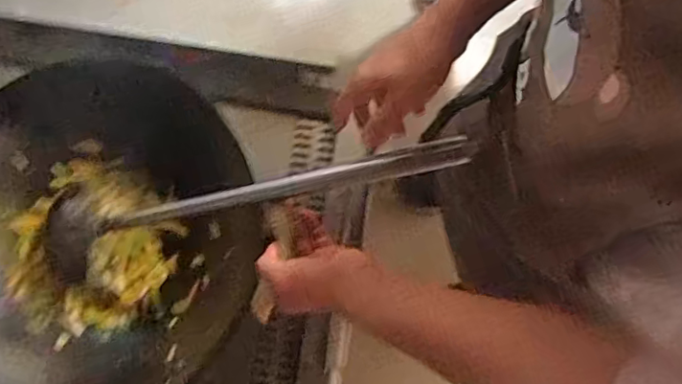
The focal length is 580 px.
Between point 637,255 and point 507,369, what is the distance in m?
0.22

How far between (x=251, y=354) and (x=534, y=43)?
1.909ft

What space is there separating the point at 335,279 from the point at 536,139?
24.6 centimetres

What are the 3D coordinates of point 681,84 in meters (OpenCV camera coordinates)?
(0.156, -0.050, 0.272)

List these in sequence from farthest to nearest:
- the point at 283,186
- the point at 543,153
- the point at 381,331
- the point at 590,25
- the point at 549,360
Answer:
the point at 283,186 → the point at 381,331 → the point at 549,360 → the point at 543,153 → the point at 590,25

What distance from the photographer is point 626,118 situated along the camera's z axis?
12.23 inches

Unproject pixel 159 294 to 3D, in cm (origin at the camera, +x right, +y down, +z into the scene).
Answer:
(-23.6, 13.1, 75.3)

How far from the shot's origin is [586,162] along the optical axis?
34.1 cm

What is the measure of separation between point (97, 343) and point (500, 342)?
50.2 cm

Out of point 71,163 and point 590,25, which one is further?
point 71,163

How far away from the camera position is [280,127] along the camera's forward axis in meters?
0.85

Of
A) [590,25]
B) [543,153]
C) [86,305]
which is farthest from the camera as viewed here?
[86,305]

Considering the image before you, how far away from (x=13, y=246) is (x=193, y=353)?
0.28 meters

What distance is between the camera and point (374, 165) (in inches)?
23.34

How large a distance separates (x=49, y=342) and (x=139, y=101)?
0.32 metres

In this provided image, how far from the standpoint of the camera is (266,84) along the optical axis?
0.78 m

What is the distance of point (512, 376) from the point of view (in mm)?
490

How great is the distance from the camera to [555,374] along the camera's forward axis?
1.565ft

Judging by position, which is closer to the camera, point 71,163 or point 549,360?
point 549,360

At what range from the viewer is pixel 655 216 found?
0.942ft

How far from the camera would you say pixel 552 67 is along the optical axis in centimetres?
39.6

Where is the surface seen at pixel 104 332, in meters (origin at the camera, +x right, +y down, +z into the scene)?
(-0.301, 0.177, 0.742)

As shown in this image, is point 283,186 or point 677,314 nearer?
point 677,314
